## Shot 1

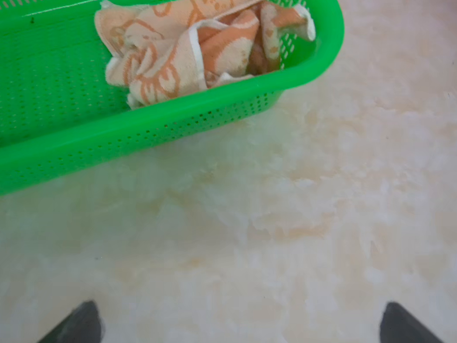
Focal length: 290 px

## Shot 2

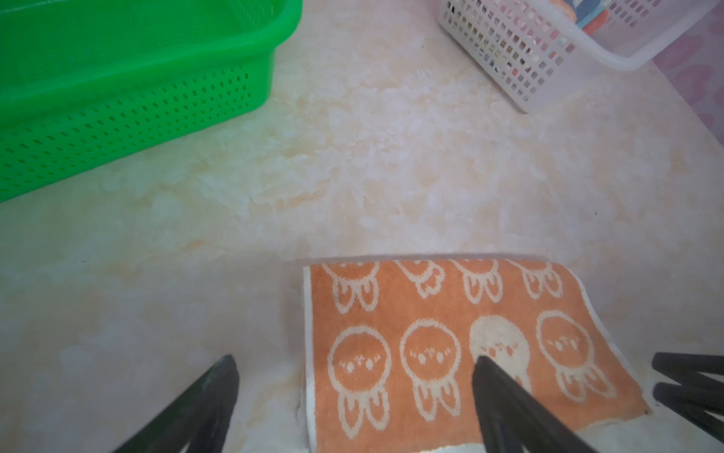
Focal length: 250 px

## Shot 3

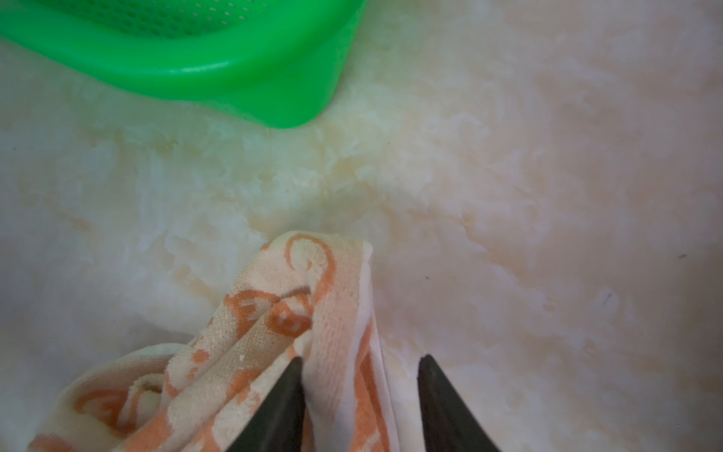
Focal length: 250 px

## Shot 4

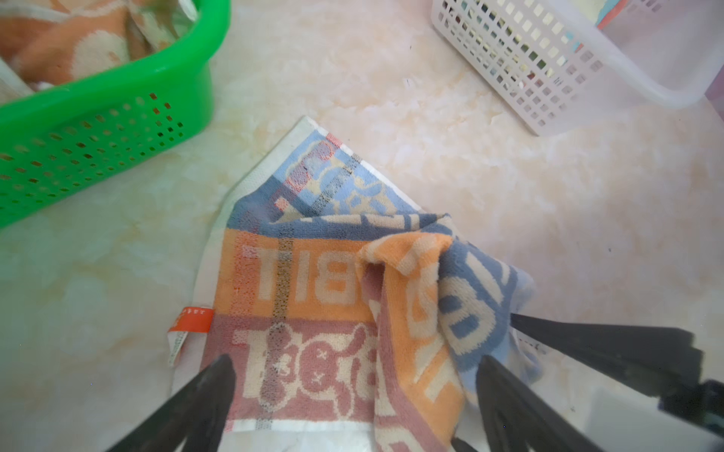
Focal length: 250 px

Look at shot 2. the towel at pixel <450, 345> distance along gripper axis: 8.4 cm.
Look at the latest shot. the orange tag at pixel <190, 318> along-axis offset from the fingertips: 7.1 cm.
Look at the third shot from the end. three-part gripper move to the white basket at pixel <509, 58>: 19.3 cm right / 11.9 cm up / 29.7 cm forward.
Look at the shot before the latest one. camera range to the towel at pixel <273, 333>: 11.6 cm.
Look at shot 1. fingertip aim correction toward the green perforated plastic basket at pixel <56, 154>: 10.9 cm left / 0.6 cm up.
